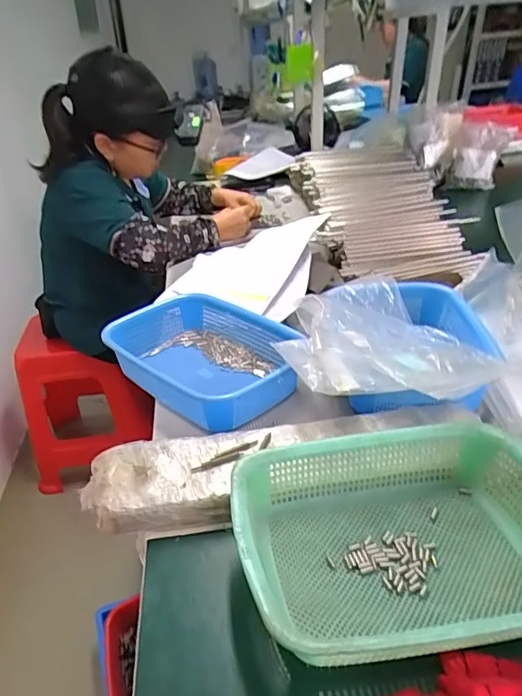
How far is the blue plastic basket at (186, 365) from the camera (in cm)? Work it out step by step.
Edges: (110, 323), (288, 398)
True span ≈ 29.1 cm
Span in pixels = sqrt((288 - 110)^2 + (398 - 323)^2) = 193 px
Focal length ≈ 510 px
Depth = focal length * true span / span in pixels = 510 * 29.1 / 193 = 76.9 cm
